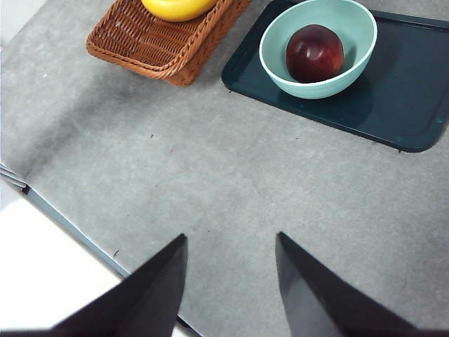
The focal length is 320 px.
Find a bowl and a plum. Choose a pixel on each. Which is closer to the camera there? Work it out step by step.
Bowl: pixel (278, 29), depth: about 37.0 cm
Plum: pixel (315, 53), depth: about 33.1 cm
Depths: 33.1 < 37.0
Closer to the camera: plum
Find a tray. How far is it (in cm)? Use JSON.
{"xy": [410, 92], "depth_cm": 33.5}
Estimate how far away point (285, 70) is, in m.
0.38
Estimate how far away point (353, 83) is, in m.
0.36
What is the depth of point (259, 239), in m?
0.33
